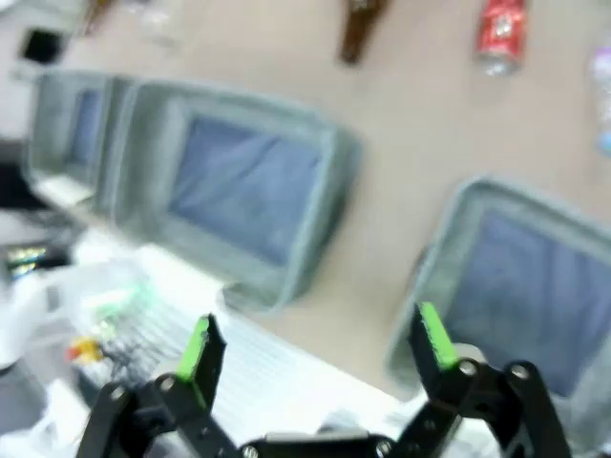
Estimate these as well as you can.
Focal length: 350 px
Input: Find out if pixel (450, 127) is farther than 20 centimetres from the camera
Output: yes
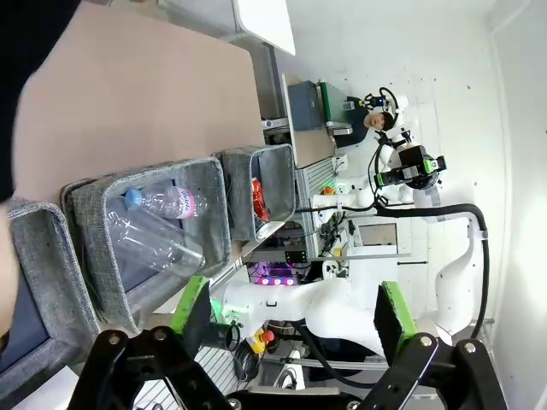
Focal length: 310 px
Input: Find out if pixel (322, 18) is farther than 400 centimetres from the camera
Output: no
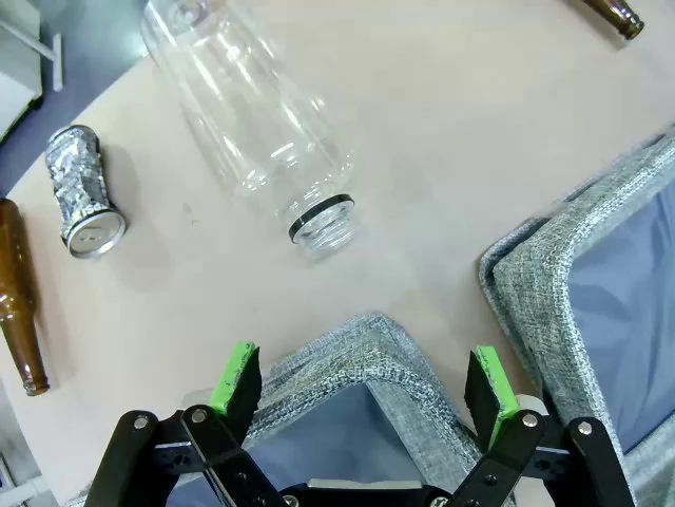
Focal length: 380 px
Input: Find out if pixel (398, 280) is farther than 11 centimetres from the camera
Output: yes
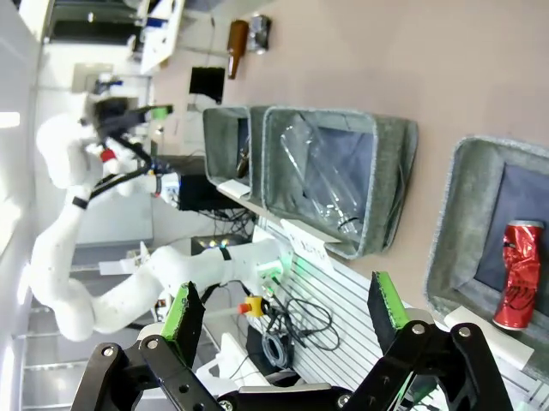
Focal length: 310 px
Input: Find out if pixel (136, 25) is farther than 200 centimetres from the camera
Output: yes
